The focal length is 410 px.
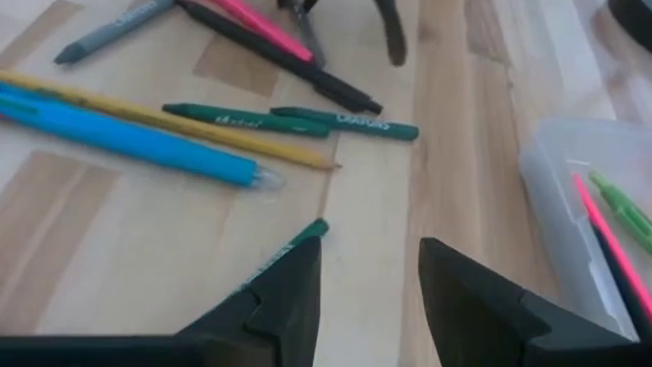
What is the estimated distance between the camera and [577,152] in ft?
0.827

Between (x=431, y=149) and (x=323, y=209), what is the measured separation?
8.6 centimetres

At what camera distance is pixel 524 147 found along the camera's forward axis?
273 millimetres

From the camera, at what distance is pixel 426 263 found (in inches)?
3.87

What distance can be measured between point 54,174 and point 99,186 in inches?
0.75

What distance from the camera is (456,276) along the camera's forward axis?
0.266 feet

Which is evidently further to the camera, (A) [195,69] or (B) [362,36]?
(B) [362,36]

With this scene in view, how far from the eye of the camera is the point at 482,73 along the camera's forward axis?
0.309 meters

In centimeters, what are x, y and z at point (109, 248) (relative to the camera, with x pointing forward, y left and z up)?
(16.7, 8.8, -2.7)

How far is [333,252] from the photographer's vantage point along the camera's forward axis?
19.2cm

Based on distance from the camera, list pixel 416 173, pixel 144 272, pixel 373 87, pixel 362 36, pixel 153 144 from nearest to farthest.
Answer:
1. pixel 144 272
2. pixel 153 144
3. pixel 416 173
4. pixel 373 87
5. pixel 362 36

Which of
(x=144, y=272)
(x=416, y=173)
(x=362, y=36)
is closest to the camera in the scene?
(x=144, y=272)

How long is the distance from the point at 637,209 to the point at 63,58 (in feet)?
1.103

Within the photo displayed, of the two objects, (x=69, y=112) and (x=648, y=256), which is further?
(x=648, y=256)

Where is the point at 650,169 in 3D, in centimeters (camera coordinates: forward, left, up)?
(26.4, -21.5, 0.9)

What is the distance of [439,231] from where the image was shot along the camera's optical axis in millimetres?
215

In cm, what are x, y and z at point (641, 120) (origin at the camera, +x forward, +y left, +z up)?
(33.2, -26.3, 5.2)

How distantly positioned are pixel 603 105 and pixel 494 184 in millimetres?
164

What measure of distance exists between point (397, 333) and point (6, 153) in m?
0.188

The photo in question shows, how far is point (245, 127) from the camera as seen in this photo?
218mm

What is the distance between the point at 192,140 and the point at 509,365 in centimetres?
17.9

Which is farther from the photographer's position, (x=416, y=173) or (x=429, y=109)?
(x=429, y=109)

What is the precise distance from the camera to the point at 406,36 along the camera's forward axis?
308mm
